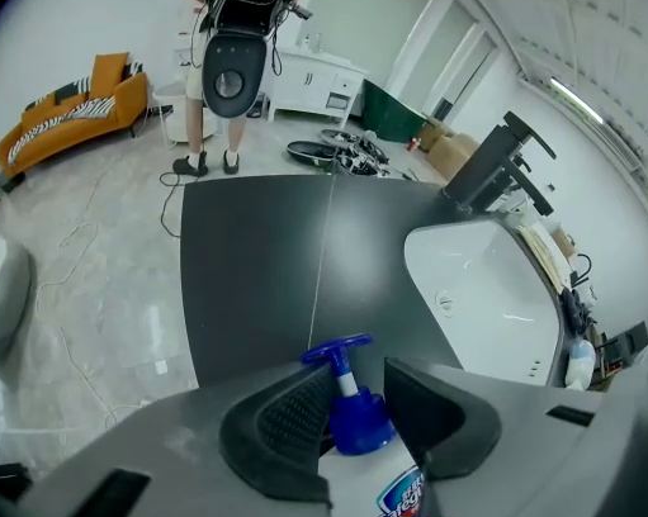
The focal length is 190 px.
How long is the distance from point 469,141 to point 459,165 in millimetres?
652

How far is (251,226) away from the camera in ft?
0.512

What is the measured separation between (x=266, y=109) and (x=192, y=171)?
132.0 centimetres

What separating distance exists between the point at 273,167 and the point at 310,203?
1483 mm

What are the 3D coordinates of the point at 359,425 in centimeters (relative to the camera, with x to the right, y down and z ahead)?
(1.5, 8.4, 7.6)

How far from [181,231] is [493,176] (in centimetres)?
41.7

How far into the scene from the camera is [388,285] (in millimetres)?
159

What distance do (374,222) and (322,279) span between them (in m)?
0.095

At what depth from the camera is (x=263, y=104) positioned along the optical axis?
6.228 feet

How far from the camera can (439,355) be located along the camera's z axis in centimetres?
13.2

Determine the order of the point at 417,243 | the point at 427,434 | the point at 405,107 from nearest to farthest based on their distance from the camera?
the point at 427,434 < the point at 417,243 < the point at 405,107

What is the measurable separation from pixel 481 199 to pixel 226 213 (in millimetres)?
447

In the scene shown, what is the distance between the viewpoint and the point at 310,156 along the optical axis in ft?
4.861

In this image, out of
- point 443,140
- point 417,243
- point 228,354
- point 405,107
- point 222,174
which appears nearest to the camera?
point 228,354

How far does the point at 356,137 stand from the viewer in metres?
1.917

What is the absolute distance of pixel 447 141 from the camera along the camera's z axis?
7.220ft

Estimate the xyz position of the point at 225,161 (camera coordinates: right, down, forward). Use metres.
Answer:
(-0.729, -0.697, 1.267)

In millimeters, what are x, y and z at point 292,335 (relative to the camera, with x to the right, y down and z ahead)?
(-21, 49, 119)

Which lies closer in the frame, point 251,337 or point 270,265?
point 251,337

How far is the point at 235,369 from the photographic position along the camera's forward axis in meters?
0.099

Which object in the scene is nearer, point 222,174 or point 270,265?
point 270,265

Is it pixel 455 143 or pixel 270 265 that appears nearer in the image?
pixel 270 265

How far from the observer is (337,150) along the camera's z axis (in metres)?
1.573
